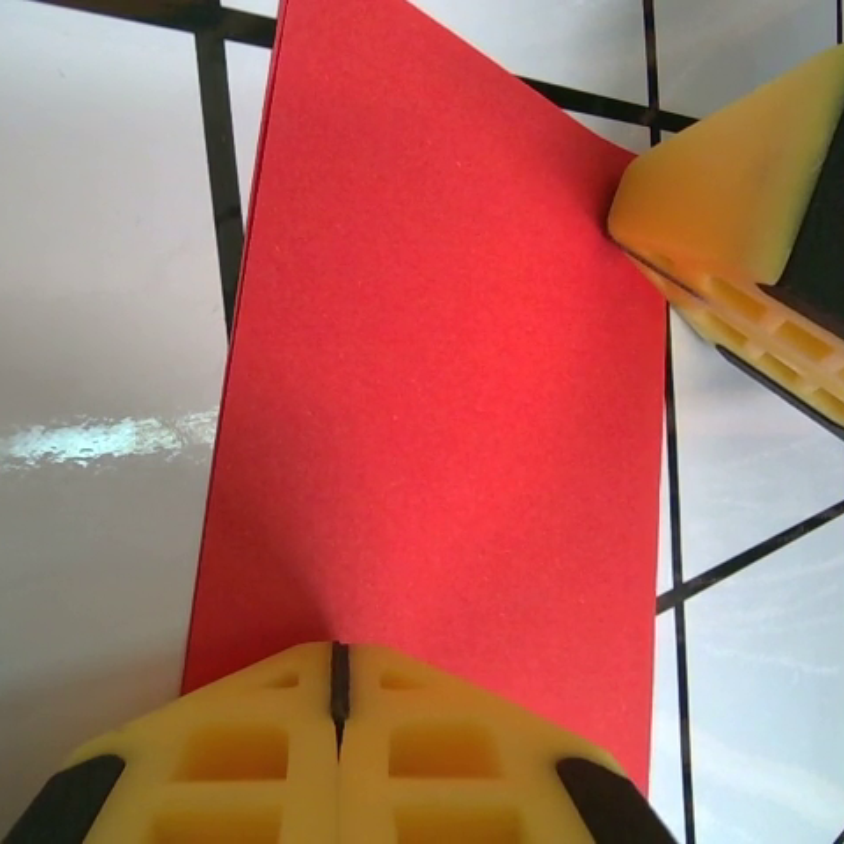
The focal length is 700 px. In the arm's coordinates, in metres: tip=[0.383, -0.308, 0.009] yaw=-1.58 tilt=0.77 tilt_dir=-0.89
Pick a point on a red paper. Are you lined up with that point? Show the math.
Red paper: at (435, 475)
Spot straight below the gripper: (326, 672)
Error right in the picture: about 0.020 m
Error up in the picture: about 0.027 m
Picture right, in the arm's axes = (cos(yaw), sin(yaw)) = (cos(-1.58), sin(-1.58)) = (-0.009, -1.000)
Picture up, in the arm's axes = (-sin(yaw), cos(yaw)) = (1.000, -0.009)
Move = error right * picture right + error up * picture up = 0.020 * (-0.009, -1.000) + 0.027 * (1.000, -0.009) = (0.027, -0.020) m
Goal = tip + move = (0.383, -0.308) + (0.027, -0.020) = (0.410, -0.328) m
Length of the move = sqrt(0.027^2 + (-0.020)^2) = 0.034 m
Lined up (within 0.02 m)? 0.034 >= 0.02, so no
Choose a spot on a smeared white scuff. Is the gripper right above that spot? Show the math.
Smeared white scuff: at (92, 440)
Spot straight below the gripper: (326, 672)
Error right in the picture: about -0.032 m
Error up in the picture: about 0.033 m
Picture right, in the arm's axes = (cos(yaw), sin(yaw)) = (cos(-1.58), sin(-1.58)) = (-0.009, -1.000)
Picture up, in the arm's axes = (-sin(yaw), cos(yaw)) = (1.000, -0.009)
Move = error right * picture right + error up * picture up = -0.032 * (-0.009, -1.000) + 0.033 * (1.000, -0.009) = (0.033, 0.032) m
Goal = tip + move = (0.383, -0.308) + (0.033, 0.032) = (0.416, -0.276) m
Length of the move = sqrt(0.033^2 + 0.032^2) = 0.046 m
Lined up (within 0.02 m)? 0.046 >= 0.02, so no
